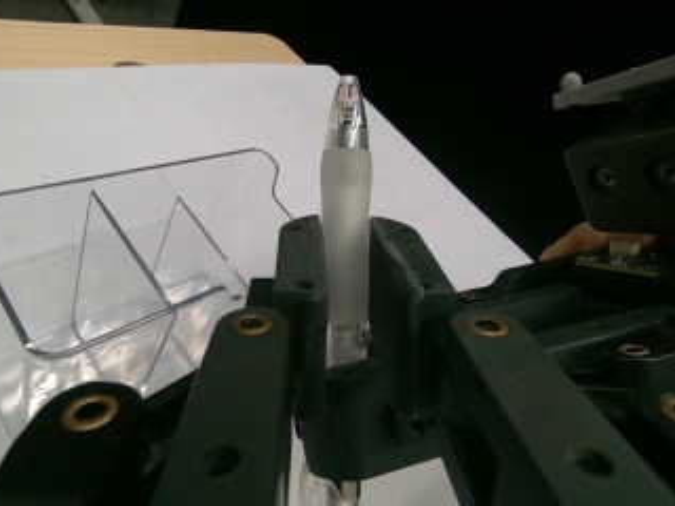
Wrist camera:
Prompt: how far apart the spot at (395, 443) and the pen at (344, 226)
Answer in a sentence.
Response: Going straight from the spot at (395, 443) to the pen at (344, 226) covers 49 millimeters.

Prompt: Which of the pen at (344, 226) and the spot at (211, 142) is the camera farther from? Answer in a sentence.
Response: Between the pen at (344, 226) and the spot at (211, 142), the one lying at greater depth is the spot at (211, 142).

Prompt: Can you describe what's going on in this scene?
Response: A dark robotic gripper is holding a pen with a frosted grip upright between its two jaws. A clear plastic container with dividers sits to the left on a white surface, with some light wood visible behind it. The background at the upper right is very dark.

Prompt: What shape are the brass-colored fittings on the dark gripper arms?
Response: Round, like rings

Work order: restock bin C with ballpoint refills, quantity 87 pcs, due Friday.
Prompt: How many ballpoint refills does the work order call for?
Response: 87 pcs

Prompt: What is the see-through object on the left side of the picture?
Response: A clear plastic divided box

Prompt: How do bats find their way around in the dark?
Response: Most bats use echolocation, making high-pitched calls and listening for the echoes.

